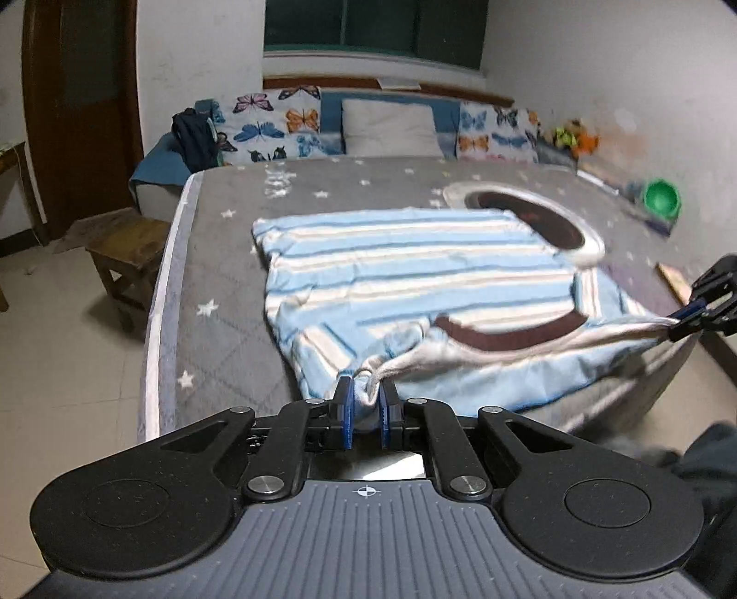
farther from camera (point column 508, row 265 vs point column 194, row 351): point column 508, row 265
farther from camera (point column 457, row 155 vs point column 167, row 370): point column 457, row 155
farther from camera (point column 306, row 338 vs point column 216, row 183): point column 216, row 183
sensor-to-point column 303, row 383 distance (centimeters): 23.3
